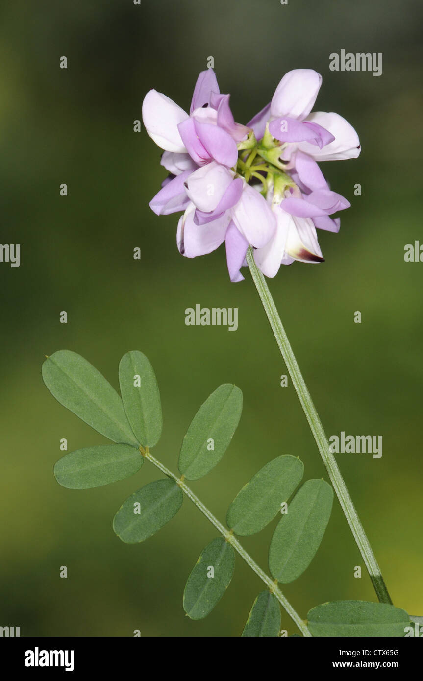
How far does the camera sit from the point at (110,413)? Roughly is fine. 13 cm
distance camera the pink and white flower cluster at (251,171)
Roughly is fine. 12 cm
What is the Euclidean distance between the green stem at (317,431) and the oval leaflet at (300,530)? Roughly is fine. 2 cm
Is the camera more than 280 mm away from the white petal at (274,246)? no
